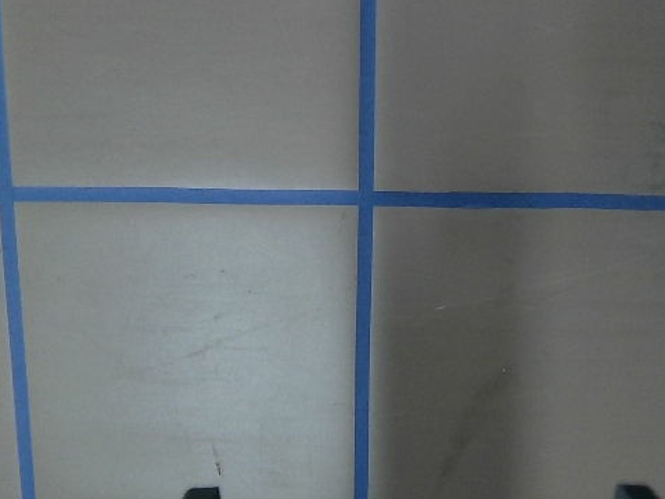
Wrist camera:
Under 20 centimetres from the camera, the surface at 552,466? No
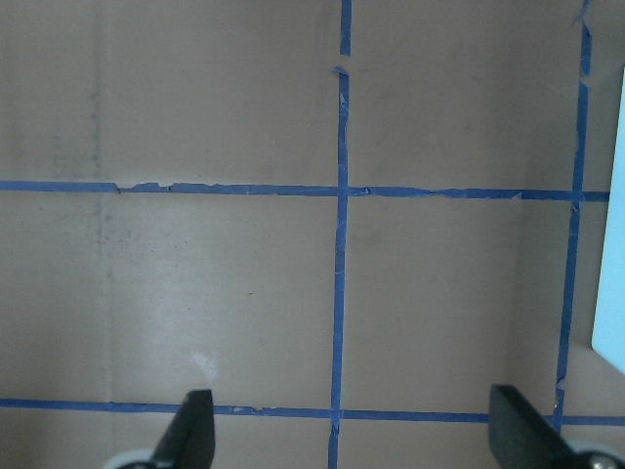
Under 99 centimetres from the camera, the surface at 7,310? Yes
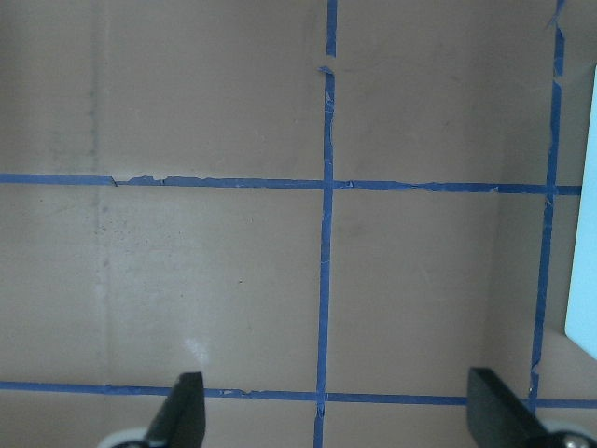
Under 100 centimetres from the camera, the surface at 562,187? Yes
